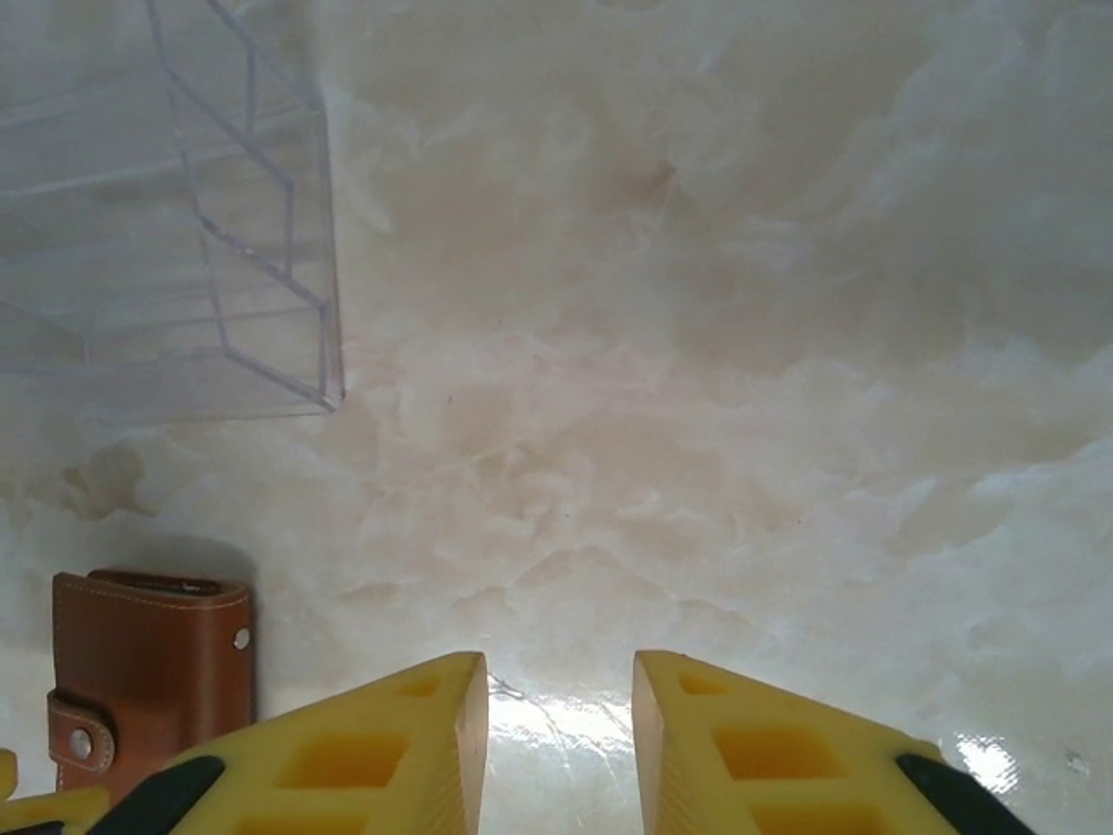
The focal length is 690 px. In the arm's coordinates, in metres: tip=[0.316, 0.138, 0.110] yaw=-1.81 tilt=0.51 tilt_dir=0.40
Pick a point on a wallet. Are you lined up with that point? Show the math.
Wallet: at (152, 647)
Going straight down, the gripper lands at: (674, 536)
Gap right in the image: about -0.163 m
Gap up in the image: about -0.041 m
Image right, in the arm's axes = (cos(yaw), sin(yaw)) = (cos(-1.81), sin(-1.81)) = (-0.237, -0.972)
Image up, in the arm's axes = (-sin(yaw), cos(yaw)) = (0.972, -0.237)
Move = gap right * image right + gap up * image up = -0.163 * (-0.237, -0.972) + (-0.041) * (0.972, -0.237) = (-0.001, 0.168) m
Target = tip + move = (0.316, 0.138) + (-0.001, 0.168) = (0.315, 0.306) m
Distance to move = sqrt((-0.001)^2 + 0.168^2) = 0.168 m
Lined up (within 0.02 m)? 0.168 >= 0.02, so no
